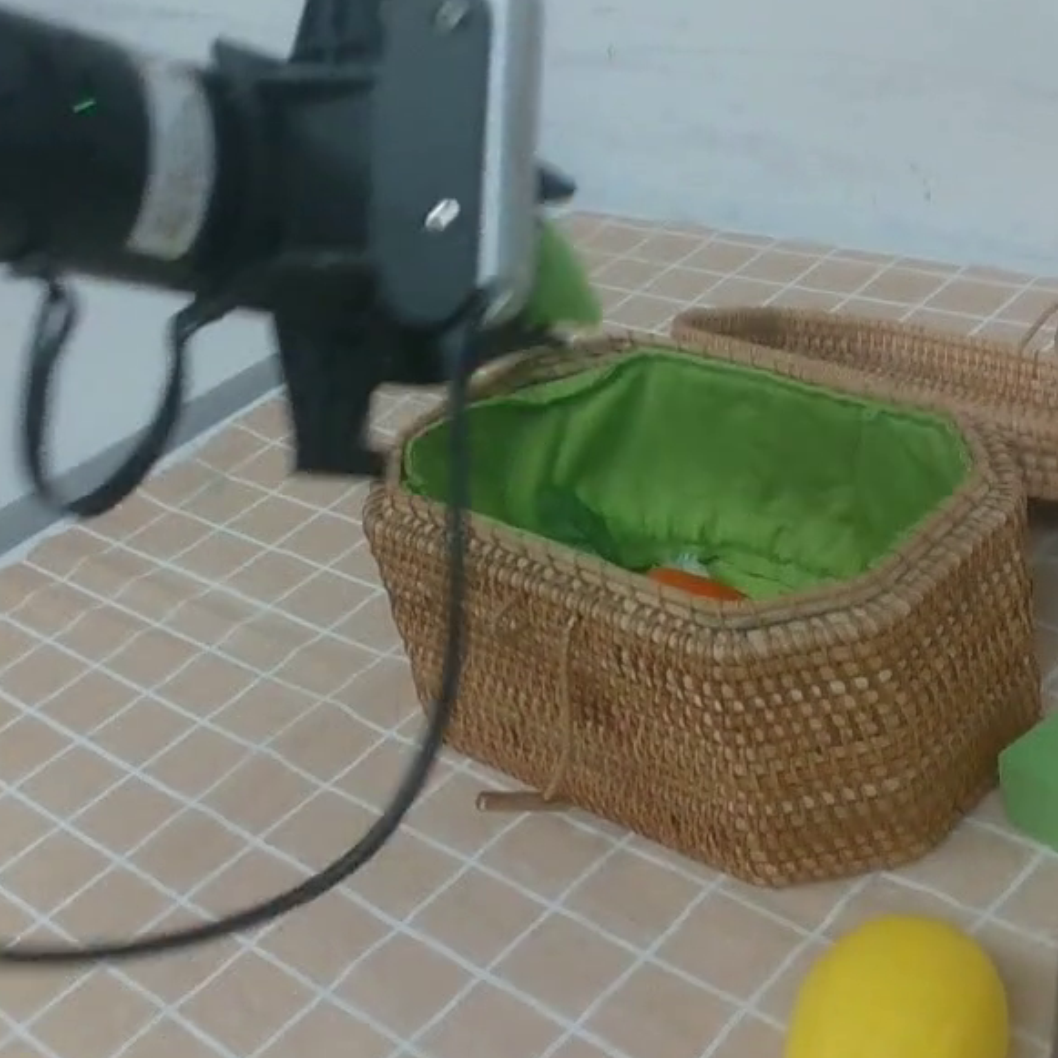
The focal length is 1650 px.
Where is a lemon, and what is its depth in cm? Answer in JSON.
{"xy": [902, 1013], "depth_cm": 49.5}
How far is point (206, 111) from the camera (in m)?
0.395
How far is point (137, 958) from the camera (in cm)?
67.9
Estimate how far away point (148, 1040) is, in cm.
64.0
